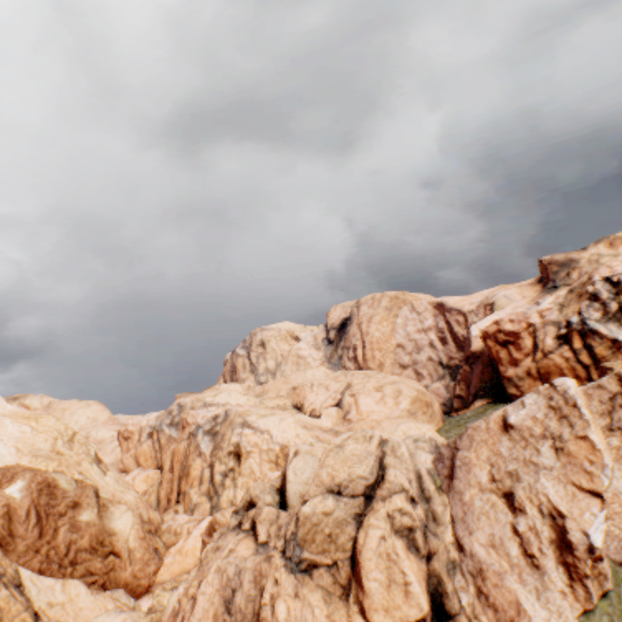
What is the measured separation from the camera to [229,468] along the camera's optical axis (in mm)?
63548

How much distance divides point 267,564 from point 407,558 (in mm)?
5262

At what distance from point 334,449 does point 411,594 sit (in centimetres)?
563

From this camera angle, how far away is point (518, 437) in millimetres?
17721

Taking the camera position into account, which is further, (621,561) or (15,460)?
(15,460)

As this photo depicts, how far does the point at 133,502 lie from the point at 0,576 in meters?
19.7

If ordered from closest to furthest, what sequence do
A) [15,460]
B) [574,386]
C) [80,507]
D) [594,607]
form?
[594,607] → [574,386] → [80,507] → [15,460]

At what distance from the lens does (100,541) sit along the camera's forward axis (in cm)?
4240

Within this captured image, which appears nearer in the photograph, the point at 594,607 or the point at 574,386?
the point at 594,607

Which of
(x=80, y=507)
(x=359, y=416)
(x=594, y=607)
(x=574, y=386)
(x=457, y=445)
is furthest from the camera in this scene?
(x=359, y=416)

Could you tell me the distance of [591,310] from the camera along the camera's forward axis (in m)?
66.6

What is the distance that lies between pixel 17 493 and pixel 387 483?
1283 inches

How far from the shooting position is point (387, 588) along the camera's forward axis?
15638 millimetres

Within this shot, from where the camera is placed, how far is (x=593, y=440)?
623 inches

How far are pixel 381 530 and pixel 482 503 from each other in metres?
3.42

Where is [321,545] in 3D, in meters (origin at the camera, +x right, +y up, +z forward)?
(0.28, -7.80, 18.14)

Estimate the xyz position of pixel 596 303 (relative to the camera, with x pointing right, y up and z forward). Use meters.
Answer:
(34.41, 0.96, 66.70)

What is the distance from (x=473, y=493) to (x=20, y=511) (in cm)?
3411

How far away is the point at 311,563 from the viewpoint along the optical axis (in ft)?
59.4

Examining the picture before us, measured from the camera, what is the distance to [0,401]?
54617 millimetres

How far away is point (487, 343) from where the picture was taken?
7978 cm

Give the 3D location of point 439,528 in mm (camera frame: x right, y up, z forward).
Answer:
(4101, -7079, 17934)

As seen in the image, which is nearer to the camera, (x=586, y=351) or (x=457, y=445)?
(x=457, y=445)
